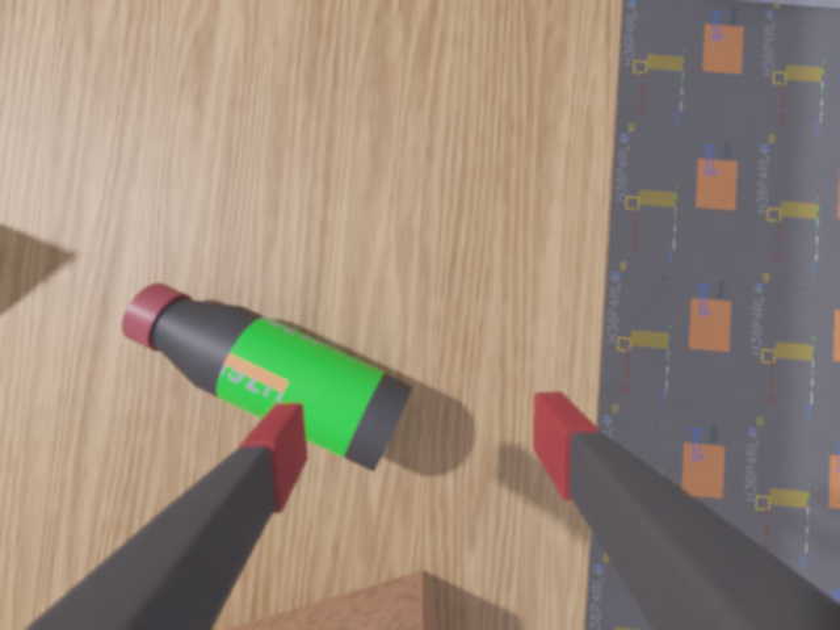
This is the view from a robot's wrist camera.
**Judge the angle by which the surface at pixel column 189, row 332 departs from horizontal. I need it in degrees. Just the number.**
21

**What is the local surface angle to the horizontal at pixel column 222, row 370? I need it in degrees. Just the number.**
13

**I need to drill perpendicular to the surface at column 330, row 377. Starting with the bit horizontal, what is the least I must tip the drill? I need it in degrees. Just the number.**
56

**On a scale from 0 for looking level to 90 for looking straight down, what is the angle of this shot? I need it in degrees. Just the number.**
87

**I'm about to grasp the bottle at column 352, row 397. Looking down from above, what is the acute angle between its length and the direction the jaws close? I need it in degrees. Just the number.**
27

